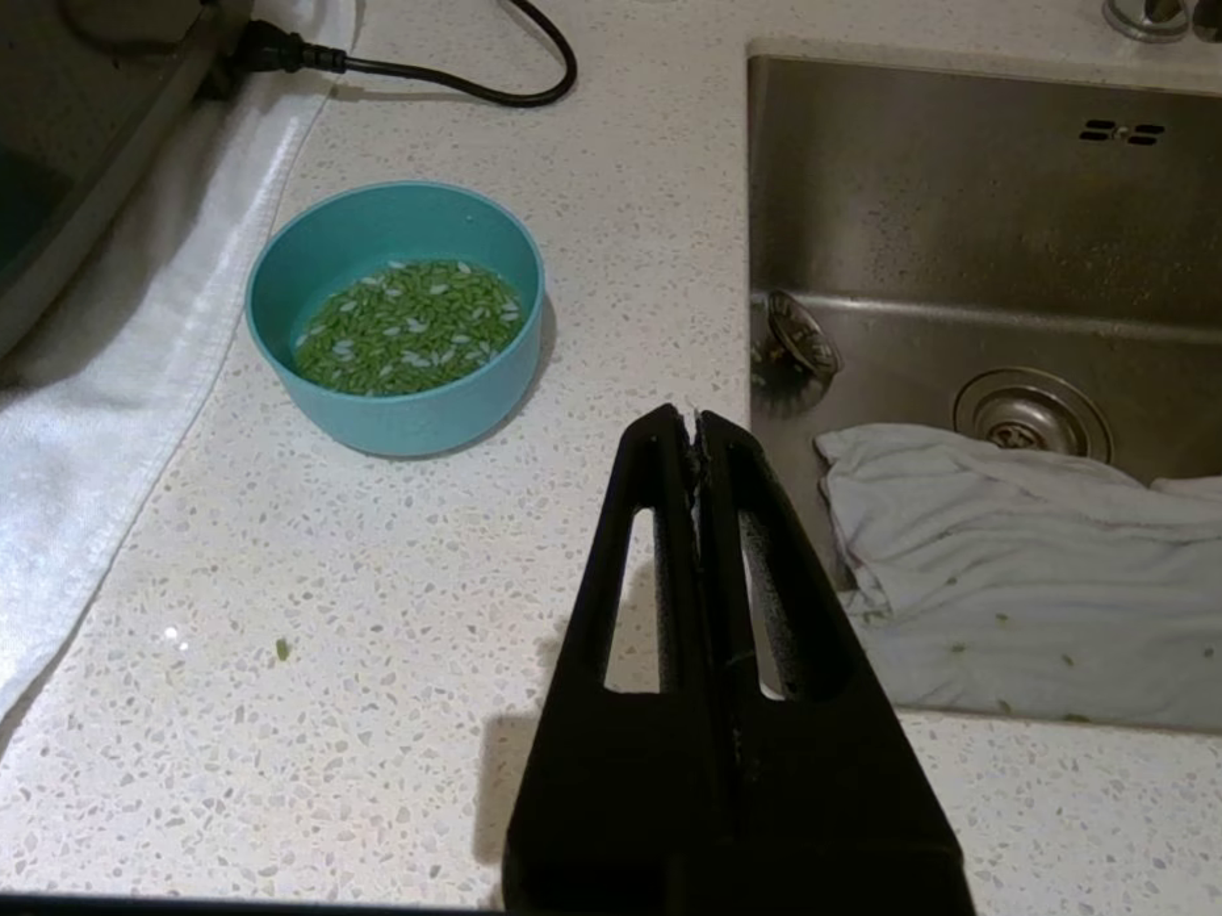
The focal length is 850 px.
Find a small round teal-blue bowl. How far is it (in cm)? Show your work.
Position in the image: (375, 225)
Opposite edges: (395, 183), (395, 456)
Size in the image = 456 - 183 = 273 px
Physical size ≈ 11.4 cm
Depth = focal length * physical size / size in the image = 850 * 11.4 / 273 = 35.5 cm
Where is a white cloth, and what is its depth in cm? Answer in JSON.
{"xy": [1075, 593], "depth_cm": 55.2}
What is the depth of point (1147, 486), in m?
0.582
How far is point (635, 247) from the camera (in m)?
0.408
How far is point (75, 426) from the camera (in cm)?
35.0
